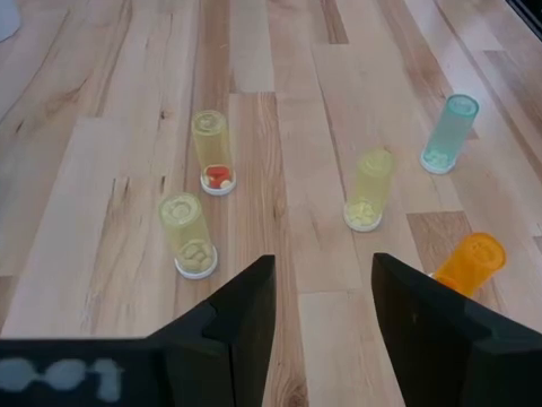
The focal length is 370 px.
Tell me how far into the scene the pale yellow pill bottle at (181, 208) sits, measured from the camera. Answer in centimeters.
19.5

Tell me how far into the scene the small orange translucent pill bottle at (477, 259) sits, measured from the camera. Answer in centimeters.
18.5

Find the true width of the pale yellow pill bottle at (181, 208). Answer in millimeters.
22

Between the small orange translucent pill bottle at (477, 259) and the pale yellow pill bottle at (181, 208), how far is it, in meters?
0.155

